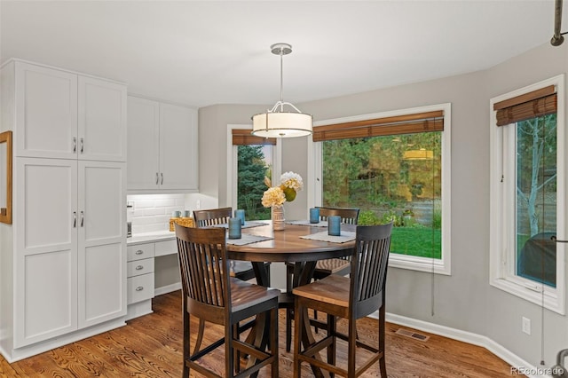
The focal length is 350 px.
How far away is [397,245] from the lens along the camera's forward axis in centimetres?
375

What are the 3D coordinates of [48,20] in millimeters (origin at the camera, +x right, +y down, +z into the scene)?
(-1458, -1040, 2186)

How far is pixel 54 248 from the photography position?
3.00 m

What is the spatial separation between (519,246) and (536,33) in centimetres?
162

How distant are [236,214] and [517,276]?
2369 millimetres

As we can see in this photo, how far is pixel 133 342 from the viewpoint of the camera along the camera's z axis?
3117 millimetres

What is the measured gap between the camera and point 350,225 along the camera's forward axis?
2990 millimetres

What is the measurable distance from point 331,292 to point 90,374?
190 centimetres

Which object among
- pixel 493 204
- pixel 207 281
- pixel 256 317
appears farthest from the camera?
pixel 493 204

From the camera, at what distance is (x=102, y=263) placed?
3330mm

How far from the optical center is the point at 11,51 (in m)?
2.65

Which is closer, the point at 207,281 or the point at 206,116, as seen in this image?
the point at 207,281

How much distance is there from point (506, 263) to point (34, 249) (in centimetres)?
391

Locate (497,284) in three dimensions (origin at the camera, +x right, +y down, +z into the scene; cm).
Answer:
(177, 79, 294)

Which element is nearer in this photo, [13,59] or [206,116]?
[13,59]

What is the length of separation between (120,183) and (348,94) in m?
2.57

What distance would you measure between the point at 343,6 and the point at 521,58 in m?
1.64

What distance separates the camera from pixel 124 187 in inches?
140

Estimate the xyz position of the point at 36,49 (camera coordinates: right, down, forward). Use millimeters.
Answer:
(-1839, -1040, 2629)

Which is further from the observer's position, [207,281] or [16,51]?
[16,51]

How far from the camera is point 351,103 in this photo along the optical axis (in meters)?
3.91

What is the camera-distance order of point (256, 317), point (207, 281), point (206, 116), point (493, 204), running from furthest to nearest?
point (206, 116) > point (493, 204) > point (256, 317) > point (207, 281)

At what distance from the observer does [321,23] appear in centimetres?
221
